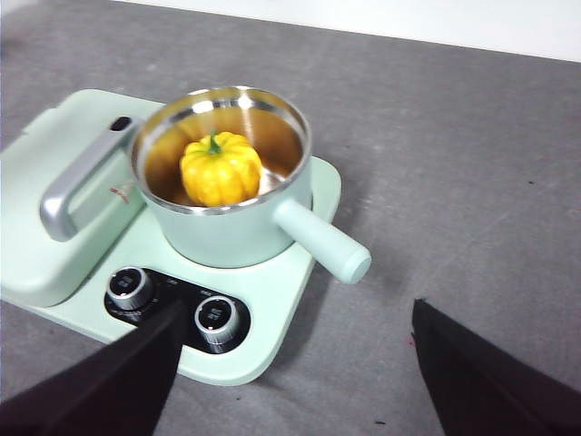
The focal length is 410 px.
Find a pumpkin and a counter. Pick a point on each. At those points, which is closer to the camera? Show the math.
Pumpkin: at (220, 169), depth ~ 38.2 cm
Counter: at (472, 182), depth ~ 50.1 cm
Comparison: 38.2 < 50.1
Closer to the camera: pumpkin
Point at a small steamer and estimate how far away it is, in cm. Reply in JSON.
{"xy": [222, 236], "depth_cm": 33.4}
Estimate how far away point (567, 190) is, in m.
0.48
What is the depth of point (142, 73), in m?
0.69
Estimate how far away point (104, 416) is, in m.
0.08
